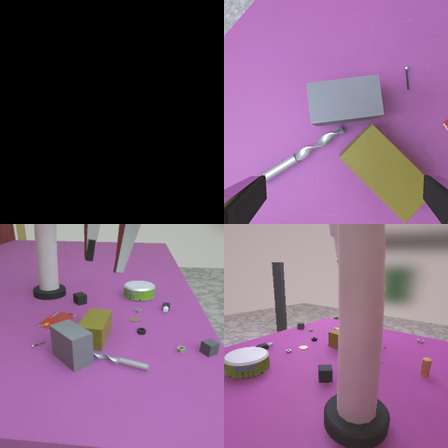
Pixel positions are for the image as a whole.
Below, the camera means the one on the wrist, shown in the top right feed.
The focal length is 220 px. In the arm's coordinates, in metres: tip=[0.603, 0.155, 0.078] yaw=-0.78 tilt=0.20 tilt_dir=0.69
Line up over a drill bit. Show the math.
Drill bit: at (299, 155)
Where the gripper would land: (341, 157)
Gap right in the image ≈ -0.047 m
Gap up in the image ≈ 0.003 m
Image right, in the arm's axes = (cos(yaw), sin(yaw)) = (cos(-0.78), sin(-0.78)) = (0.711, -0.703)
Image up, in the arm's axes = (-sin(yaw), cos(yaw)) = (0.703, 0.711)
Move = gap right · image right + gap up · image up = -0.047 · (0.711, -0.703) + 0.003 · (0.703, 0.711) = (-0.031, 0.035) m
Target = tip + move = (0.603, 0.155) + (-0.031, 0.035) = (0.572, 0.190) m
Length of the move = √((-0.031)² + 0.035²) = 0.047 m
Lined up before the move (within 0.02 m)? 0.047 ≥ 0.02, so no
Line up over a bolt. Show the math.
Bolt: at (407, 76)
Where the gripper would land: (341, 157)
Gap right in the image ≈ 0.076 m
Gap up in the image ≈ 0.094 m
Image right, in the arm's axes = (cos(yaw), sin(yaw)) = (cos(-0.78), sin(-0.78)) = (0.711, -0.703)
Image up, in the arm's axes = (-sin(yaw), cos(yaw)) = (0.703, 0.711)
Move = gap right · image right + gap up · image up = 0.076 · (0.711, -0.703) + 0.094 · (0.703, 0.711) = (0.120, 0.013) m
Target = tip + move = (0.603, 0.155) + (0.120, 0.013) = (0.723, 0.168) m
Length of the move = √(0.120² + 0.013²) = 0.121 m
Lined up before the move (within 0.02 m)? 0.121 ≥ 0.02, so no
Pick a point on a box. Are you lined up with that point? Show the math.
Box: at (385, 171)
Where the gripper would land: (341, 157)
Gap right in the image ≈ 0.042 m
Gap up in the image ≈ -0.009 m
Image right, in the arm's axes = (cos(yaw), sin(yaw)) = (cos(-0.78), sin(-0.78)) = (0.711, -0.703)
Image up, in the arm's axes = (-sin(yaw), cos(yaw)) = (0.703, 0.711)
Move = gap right · image right + gap up · image up = 0.042 · (0.711, -0.703) + (-0.009) · (0.703, 0.711) = (0.024, -0.036) m
Target = tip + move = (0.603, 0.155) + (0.024, -0.036) = (0.627, 0.119) m
Length of the move = √(0.024² + (-0.036)²) = 0.043 m
Lined up (within 0.02 m)? 0.043 ≥ 0.02, so no
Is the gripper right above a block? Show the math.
Block: at (345, 100)
Where the gripper would land: (341, 157)
Gap right in the image ≈ 0.003 m
Gap up in the image ≈ 0.057 m
Image right, in the arm's axes = (cos(yaw), sin(yaw)) = (cos(-0.78), sin(-0.78)) = (0.711, -0.703)
Image up, in the arm's axes = (-sin(yaw), cos(yaw)) = (0.703, 0.711)
Move = gap right · image right + gap up · image up = 0.003 · (0.711, -0.703) + 0.057 · (0.703, 0.711) = (0.042, 0.038) m
Target = tip + move = (0.603, 0.155) + (0.042, 0.038) = (0.645, 0.193) m
Length of the move = √(0.042² + 0.038²) = 0.057 m
Lined up (within 0.02 m)? 0.057 ≥ 0.02, so no
